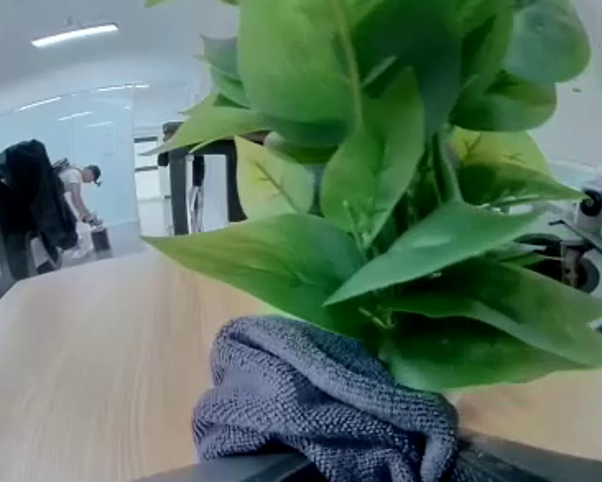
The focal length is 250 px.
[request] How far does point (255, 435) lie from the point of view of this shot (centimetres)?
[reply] 7.4 centimetres or so.
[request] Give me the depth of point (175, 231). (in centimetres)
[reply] Point (175, 231) sits about 64.2 centimetres away.
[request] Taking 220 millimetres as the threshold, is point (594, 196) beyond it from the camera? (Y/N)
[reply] N.
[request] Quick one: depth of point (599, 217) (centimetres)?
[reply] Looks like 8.7 centimetres.
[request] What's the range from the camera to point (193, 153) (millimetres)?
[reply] Estimated at 643 millimetres.
